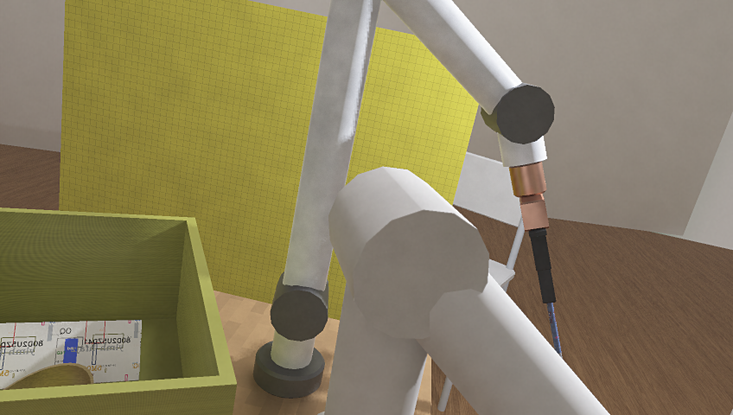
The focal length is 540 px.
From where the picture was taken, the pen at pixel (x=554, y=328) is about 0.75m away.
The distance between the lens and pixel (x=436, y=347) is 0.38m.
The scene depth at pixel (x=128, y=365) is 0.63m.
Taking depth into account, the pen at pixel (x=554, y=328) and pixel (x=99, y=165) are 1.07m apart.
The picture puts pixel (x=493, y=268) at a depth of 2.07m.
